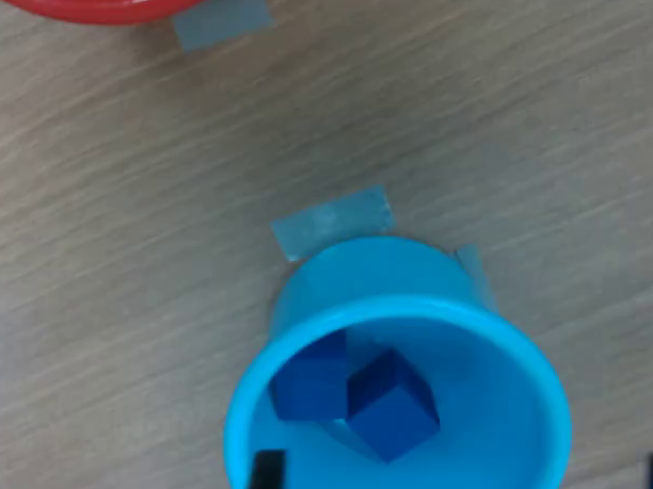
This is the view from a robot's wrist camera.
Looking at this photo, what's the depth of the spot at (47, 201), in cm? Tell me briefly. From the lens, the spot at (47, 201) is about 24.0 cm away.
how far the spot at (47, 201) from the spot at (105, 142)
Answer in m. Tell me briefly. The distance separating the spot at (47, 201) and the spot at (105, 142) is roughly 0.032 m.
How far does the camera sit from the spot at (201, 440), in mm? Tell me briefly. The spot at (201, 440) has a depth from the camera of 278 mm.
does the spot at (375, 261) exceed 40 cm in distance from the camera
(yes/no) No
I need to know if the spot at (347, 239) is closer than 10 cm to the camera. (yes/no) No
